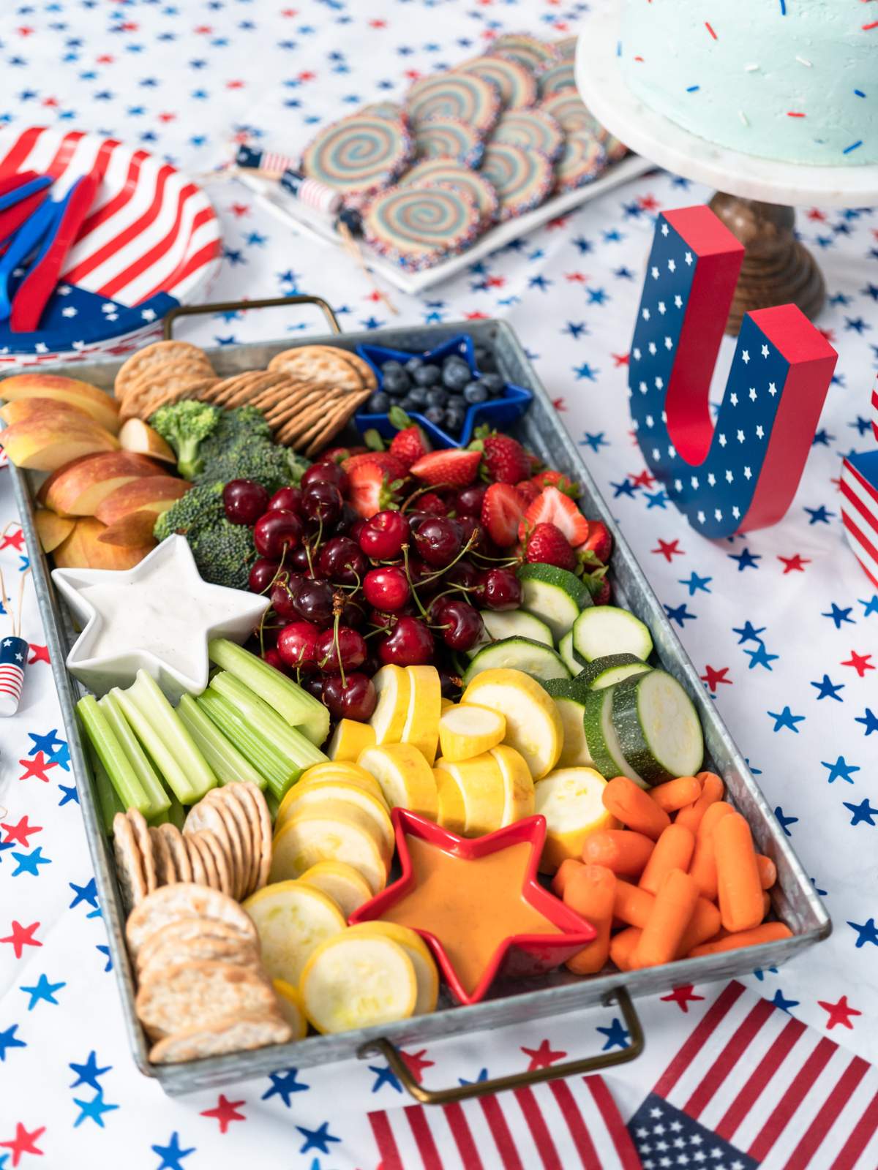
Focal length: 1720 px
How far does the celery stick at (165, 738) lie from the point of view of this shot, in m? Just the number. 0.787
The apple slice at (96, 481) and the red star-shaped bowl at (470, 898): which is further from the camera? apple slice
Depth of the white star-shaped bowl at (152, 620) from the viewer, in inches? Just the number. 32.7
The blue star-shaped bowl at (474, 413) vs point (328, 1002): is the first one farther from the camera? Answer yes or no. Yes.
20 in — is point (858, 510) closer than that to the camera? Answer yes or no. No.
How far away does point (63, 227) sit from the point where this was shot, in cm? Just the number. 107.8
